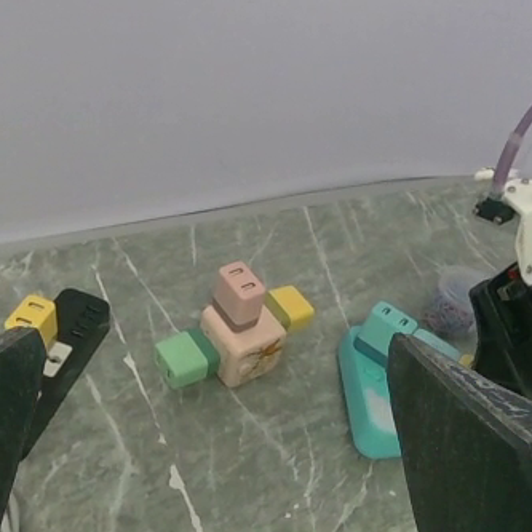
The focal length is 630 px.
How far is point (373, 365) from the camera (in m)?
0.56
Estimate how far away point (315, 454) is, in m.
0.53
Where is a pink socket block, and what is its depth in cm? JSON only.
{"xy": [248, 352], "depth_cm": 52.8}
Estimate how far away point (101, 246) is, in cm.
66.2
